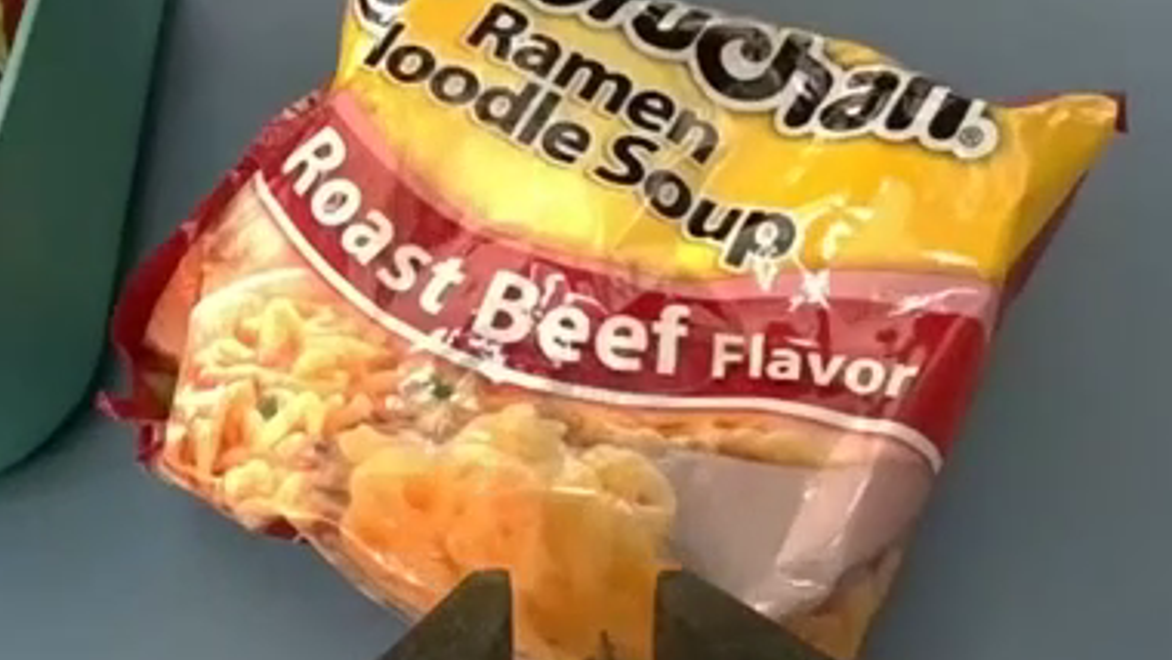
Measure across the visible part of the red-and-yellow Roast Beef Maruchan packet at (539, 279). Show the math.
Real span ≈ 9.9 cm
Edges: (260, 142), (936, 474)
Span in pixels = √((936 - 260)² + (474 - 142)²) = 753 px
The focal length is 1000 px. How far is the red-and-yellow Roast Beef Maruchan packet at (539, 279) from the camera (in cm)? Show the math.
Depth = focal length × real span / span in pixels = 1000 × 9.9 / 753 = 13.1 cm
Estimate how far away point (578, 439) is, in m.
0.117
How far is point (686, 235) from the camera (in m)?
0.125
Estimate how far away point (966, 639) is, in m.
0.132
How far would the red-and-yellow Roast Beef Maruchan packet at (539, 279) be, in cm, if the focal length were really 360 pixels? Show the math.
Depth = focal length × real span / span in pixels = 360 × 9.9 / 753 = 4.7 cm
